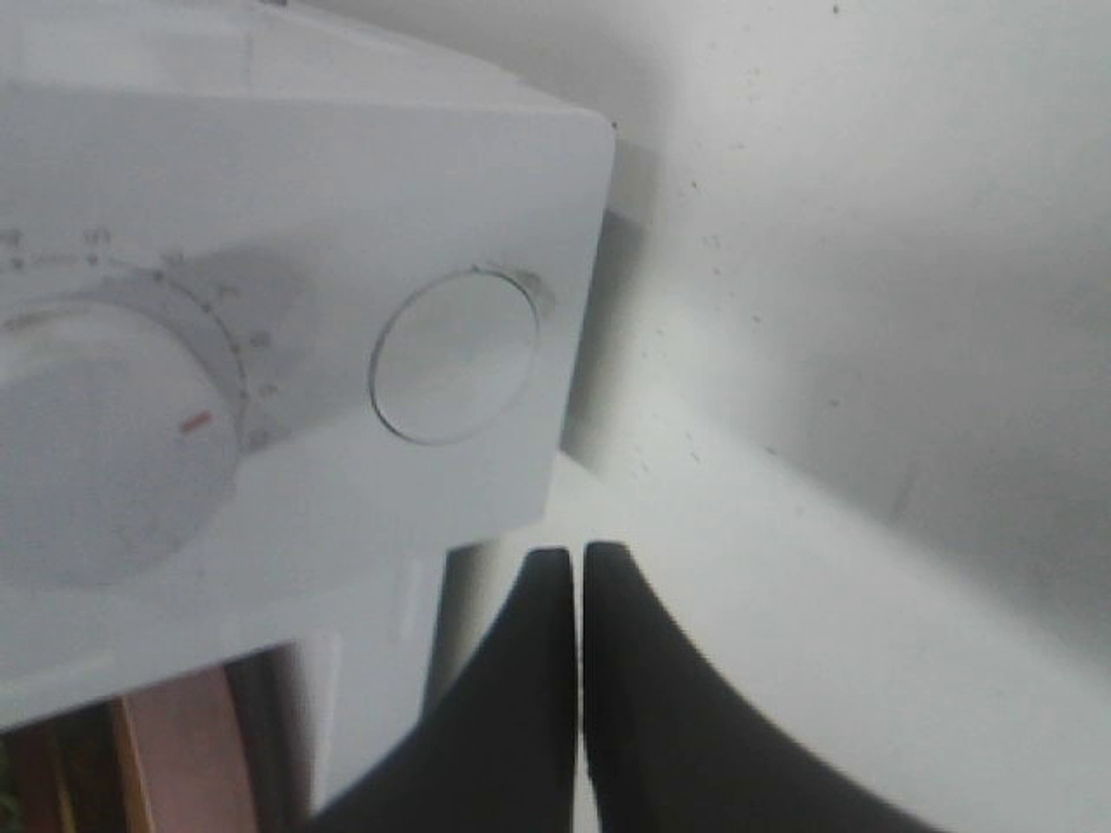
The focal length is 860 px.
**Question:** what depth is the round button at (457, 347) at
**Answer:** ~15.7 cm

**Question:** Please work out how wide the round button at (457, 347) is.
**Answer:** ~3.4 cm

